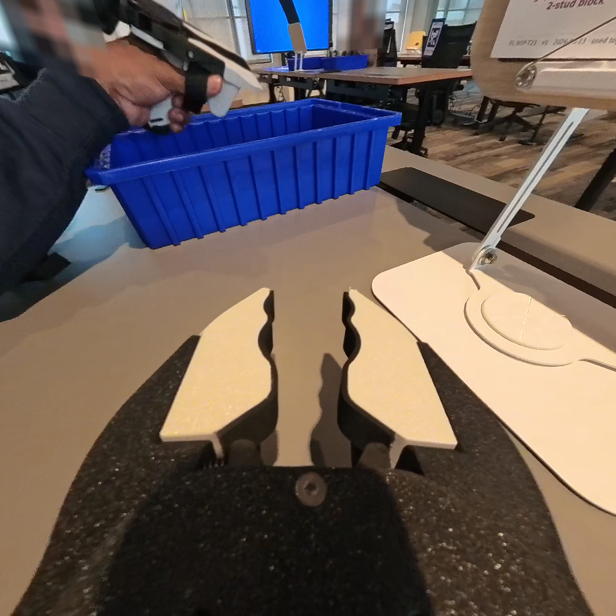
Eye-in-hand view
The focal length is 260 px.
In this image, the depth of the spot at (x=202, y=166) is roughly thirty centimetres.
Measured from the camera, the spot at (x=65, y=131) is twenty-six centimetres away.
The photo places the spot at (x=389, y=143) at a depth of three hundred forty-three centimetres.
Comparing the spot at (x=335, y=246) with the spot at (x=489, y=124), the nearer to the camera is the spot at (x=335, y=246).
